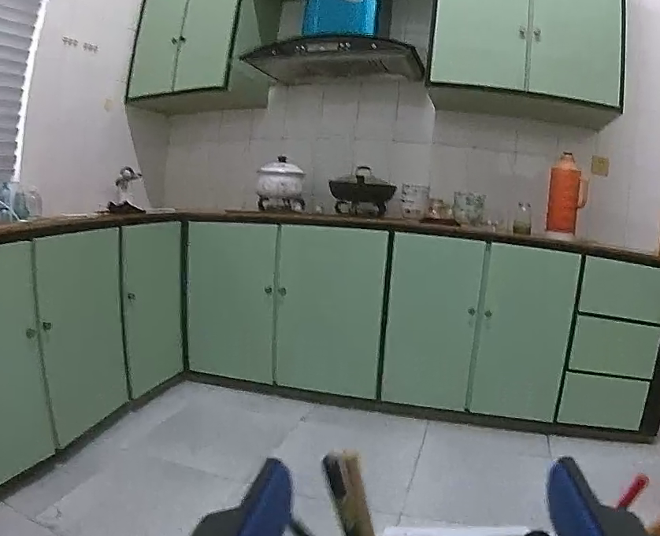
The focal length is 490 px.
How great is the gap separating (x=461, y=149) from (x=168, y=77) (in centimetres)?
150.5

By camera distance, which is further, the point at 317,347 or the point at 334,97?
the point at 334,97

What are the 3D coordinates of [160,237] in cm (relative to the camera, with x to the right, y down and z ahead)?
(-73.0, -14.9, 199.4)

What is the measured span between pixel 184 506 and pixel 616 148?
2.370m

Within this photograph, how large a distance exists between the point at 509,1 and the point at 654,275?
1264 millimetres

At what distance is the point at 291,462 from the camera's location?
154.0 cm

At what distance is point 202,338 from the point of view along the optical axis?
2.201m

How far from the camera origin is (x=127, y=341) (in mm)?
1802

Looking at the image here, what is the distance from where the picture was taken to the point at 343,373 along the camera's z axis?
2004 millimetres

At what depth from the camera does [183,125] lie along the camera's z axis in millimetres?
2736

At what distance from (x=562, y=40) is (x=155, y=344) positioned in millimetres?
2108

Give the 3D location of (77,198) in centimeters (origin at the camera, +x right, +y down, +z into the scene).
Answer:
(-122.6, -37.2, 210.4)

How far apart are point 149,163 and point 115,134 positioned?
33.4cm

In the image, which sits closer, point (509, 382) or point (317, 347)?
point (509, 382)

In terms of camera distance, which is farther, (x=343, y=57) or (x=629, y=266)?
(x=343, y=57)

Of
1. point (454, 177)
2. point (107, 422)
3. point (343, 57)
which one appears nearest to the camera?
point (107, 422)

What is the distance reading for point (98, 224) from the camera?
1.603m

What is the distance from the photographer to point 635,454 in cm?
154.1

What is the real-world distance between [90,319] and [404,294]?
1196mm

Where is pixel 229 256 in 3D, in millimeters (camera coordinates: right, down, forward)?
(-442, -60, 2104)

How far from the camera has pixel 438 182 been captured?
232.6 centimetres

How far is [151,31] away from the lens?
88.14 inches

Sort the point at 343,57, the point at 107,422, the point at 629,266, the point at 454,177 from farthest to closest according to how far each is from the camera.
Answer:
the point at 454,177, the point at 343,57, the point at 107,422, the point at 629,266
